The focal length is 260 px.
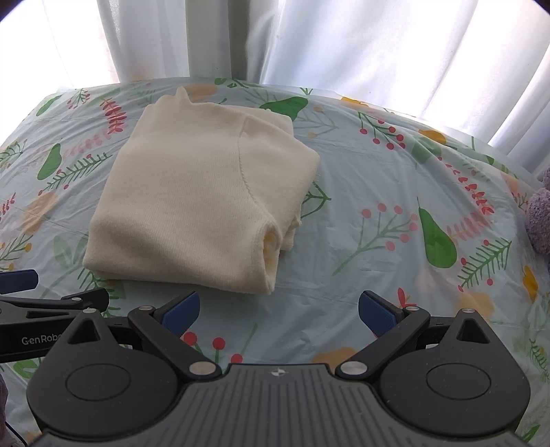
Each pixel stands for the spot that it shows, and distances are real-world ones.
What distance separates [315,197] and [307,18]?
313mm

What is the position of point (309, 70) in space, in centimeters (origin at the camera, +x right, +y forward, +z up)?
(5.9, 41.0, 30.3)

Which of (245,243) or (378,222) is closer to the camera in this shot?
(245,243)

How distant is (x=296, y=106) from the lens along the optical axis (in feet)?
1.216

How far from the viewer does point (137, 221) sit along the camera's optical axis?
196mm

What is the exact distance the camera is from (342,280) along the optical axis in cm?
23.7

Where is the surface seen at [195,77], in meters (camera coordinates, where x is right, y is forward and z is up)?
(-0.159, 0.410, 0.298)

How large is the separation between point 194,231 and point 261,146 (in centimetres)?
12.3

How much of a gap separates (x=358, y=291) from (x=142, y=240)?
0.653 ft

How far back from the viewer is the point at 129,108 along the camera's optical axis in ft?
1.164

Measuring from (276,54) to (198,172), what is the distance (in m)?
0.311

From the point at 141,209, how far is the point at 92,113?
0.334m

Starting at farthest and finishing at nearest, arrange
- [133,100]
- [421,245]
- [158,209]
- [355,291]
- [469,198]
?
[133,100] > [469,198] > [421,245] > [355,291] > [158,209]

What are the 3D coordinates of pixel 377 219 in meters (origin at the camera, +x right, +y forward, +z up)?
(0.114, 0.280, 0.015)

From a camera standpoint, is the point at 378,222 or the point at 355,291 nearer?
the point at 355,291

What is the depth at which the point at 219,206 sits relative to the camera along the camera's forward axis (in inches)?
8.27

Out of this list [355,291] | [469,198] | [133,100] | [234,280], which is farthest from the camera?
[133,100]

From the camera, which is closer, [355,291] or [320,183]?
[355,291]

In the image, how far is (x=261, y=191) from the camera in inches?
8.70

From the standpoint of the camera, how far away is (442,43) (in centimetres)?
28.1

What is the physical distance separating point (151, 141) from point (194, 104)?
0.292 ft

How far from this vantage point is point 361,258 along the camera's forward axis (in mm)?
252

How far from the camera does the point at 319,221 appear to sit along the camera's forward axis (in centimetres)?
26.9
